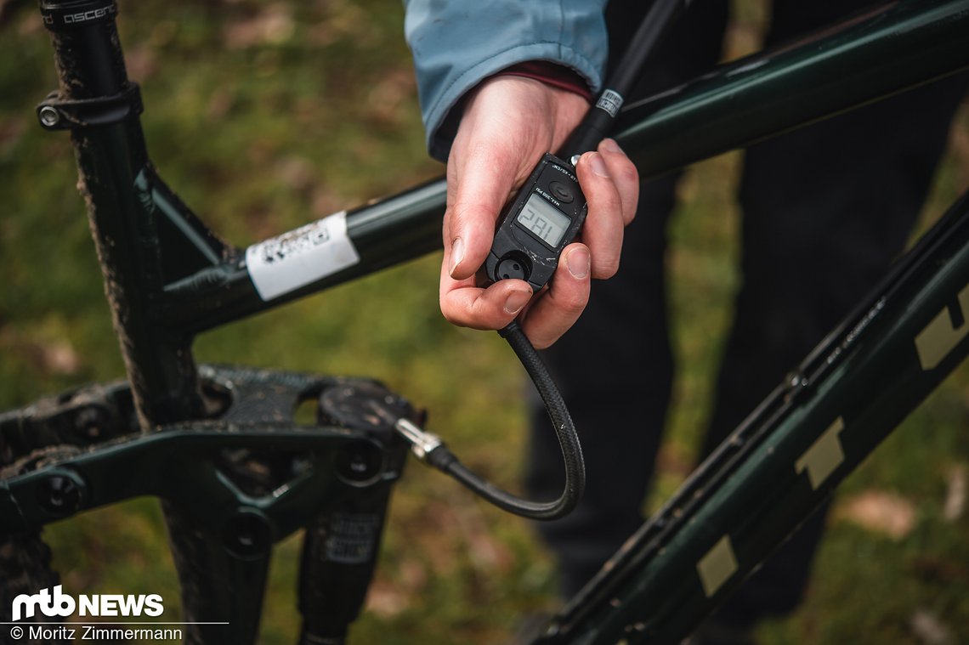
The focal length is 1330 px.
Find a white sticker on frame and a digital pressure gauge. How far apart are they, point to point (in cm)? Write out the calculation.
White sticker on frame: at (300, 257), depth ≈ 75.1 cm
Digital pressure gauge: at (538, 224), depth ≈ 66.8 cm
Difference across the image ≈ 13.1 cm
Depth difference = 75.1 − 66.8 = 8.3 cm
Total distance = √(difference across the image² + depth difference²) = √(13.1² + 8.3²) = 15.5 cm
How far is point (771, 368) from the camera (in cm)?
106.4
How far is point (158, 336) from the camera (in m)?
0.77
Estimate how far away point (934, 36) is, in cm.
68.4
